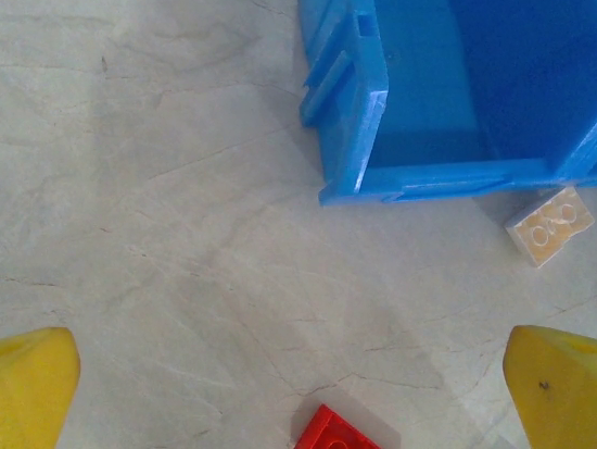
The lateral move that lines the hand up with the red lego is 23 millimetres right.
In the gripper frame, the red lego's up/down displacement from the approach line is 153 millimetres down.
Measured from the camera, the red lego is 237 millimetres away.
